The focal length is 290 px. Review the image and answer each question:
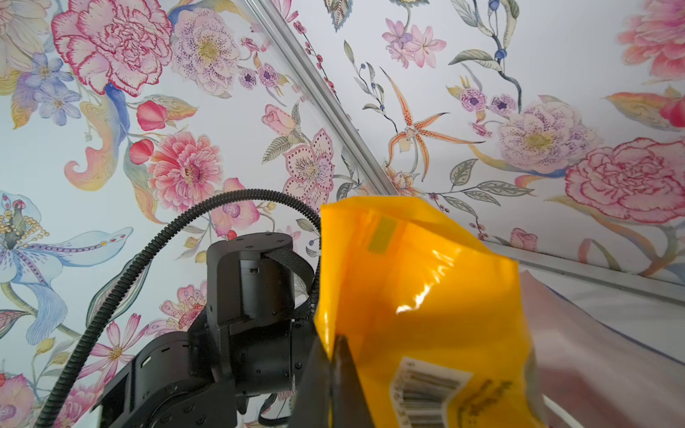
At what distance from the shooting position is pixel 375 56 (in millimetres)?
460

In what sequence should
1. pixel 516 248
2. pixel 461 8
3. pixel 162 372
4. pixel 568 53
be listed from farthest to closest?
pixel 516 248 → pixel 461 8 → pixel 568 53 → pixel 162 372

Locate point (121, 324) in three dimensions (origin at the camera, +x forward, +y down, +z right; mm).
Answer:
(467, 169, -363)

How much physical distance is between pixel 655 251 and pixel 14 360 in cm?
90.7

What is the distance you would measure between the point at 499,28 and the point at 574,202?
274mm

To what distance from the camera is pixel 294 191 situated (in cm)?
61.1

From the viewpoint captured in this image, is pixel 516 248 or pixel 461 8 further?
pixel 516 248

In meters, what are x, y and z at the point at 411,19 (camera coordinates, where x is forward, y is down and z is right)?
(0.379, -0.250, 0.094)

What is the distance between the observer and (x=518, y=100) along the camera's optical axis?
0.382 m

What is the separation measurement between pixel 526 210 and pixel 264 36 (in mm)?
568

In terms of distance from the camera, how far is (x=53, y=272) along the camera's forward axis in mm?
405

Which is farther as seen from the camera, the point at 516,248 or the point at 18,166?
the point at 516,248

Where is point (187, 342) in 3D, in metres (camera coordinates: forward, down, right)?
(0.232, 0.096, -0.125)

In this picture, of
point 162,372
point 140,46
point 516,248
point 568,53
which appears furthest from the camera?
point 516,248

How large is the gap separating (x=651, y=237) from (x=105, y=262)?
79.3 centimetres

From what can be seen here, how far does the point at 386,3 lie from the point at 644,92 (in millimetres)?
304

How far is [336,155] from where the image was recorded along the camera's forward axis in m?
0.659

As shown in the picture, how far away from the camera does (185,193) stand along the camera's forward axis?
0.489 metres

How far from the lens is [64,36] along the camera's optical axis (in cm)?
36.8

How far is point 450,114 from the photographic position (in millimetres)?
460

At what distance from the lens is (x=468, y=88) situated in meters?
0.409

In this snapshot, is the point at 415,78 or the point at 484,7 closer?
the point at 484,7

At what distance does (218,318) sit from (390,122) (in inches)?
18.07
